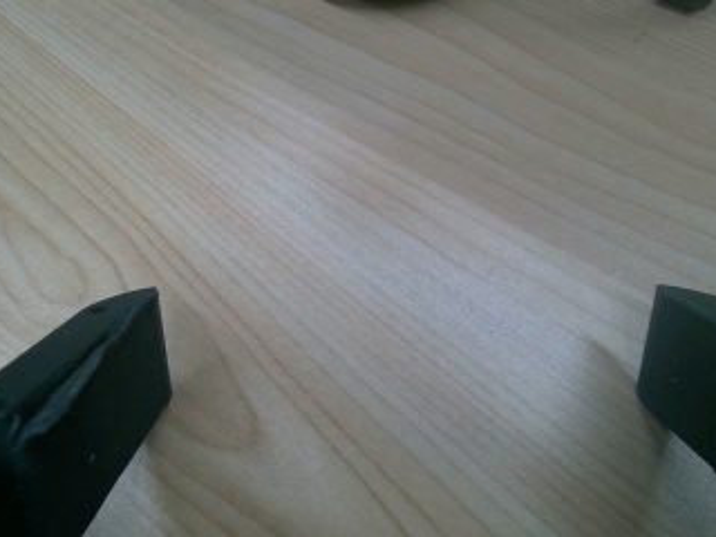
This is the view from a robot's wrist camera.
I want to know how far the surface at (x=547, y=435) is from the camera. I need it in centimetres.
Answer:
11.8cm
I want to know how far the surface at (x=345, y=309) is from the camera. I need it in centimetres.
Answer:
13.3cm
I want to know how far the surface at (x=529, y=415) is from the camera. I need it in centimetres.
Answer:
12.1cm
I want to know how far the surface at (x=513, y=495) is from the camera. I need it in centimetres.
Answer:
11.2cm
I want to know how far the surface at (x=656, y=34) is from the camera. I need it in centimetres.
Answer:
18.6cm
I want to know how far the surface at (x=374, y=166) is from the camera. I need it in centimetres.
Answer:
15.5cm
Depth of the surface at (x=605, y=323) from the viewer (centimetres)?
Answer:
13.2cm
